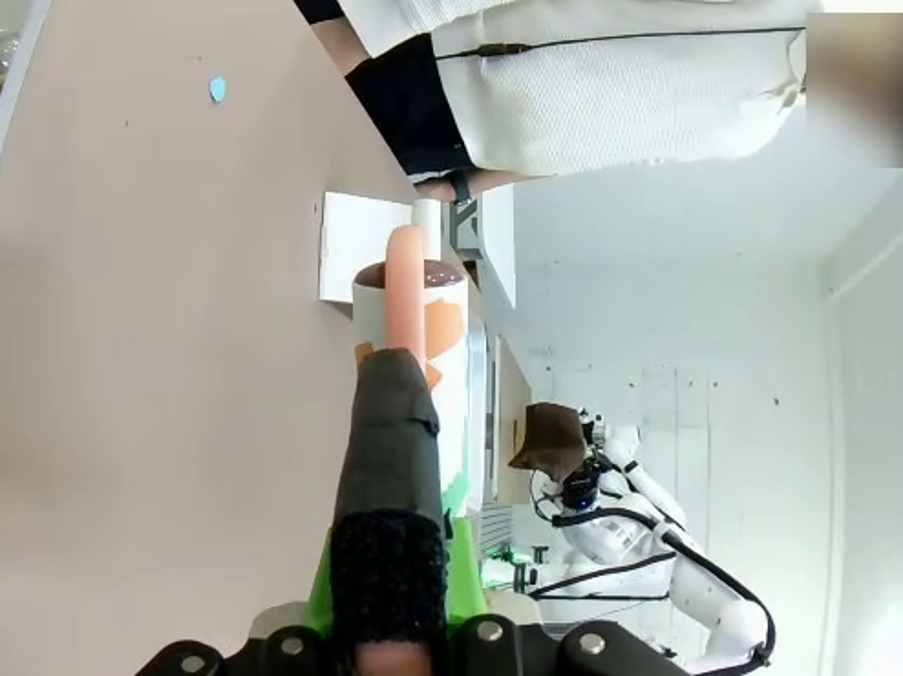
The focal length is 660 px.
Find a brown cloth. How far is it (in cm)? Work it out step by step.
Position in the image: (554, 448)
Edge pixels: (543, 470), (564, 406)
Span in the image = √((564 - 543)² + (470 - 406)²) = 67 px
Real span ≈ 13.2 cm
Depth = focal length · real span / span in the image = 660 · 13.2 / 67 = 130.0 cm
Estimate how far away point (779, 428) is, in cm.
355.7
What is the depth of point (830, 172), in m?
2.664
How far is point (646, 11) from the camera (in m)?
0.662
